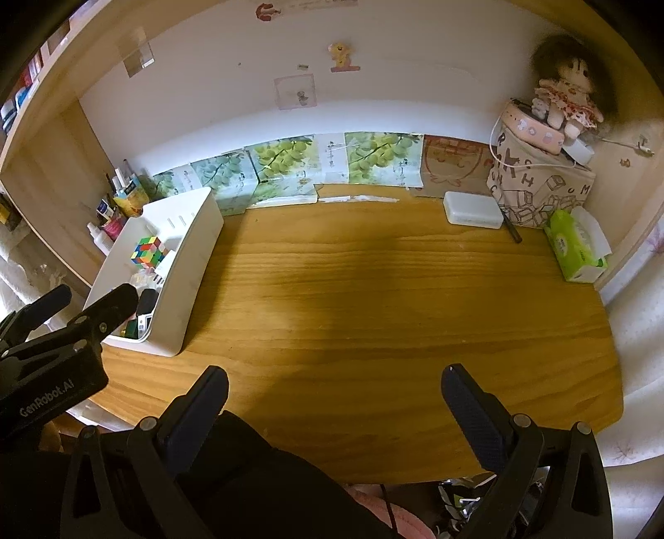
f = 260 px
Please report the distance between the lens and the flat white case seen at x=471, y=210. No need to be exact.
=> Approximately 15 inches.
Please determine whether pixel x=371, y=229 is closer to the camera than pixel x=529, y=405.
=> Nope.
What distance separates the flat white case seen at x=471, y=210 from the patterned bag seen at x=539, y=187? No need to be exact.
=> Approximately 6 inches.
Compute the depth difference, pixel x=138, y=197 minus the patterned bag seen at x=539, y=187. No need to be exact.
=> Approximately 7 inches.
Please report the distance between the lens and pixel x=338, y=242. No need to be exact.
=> Approximately 16 inches.
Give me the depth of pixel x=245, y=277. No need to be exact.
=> Approximately 16 inches.
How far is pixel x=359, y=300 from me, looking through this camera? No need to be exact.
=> Approximately 14 inches.
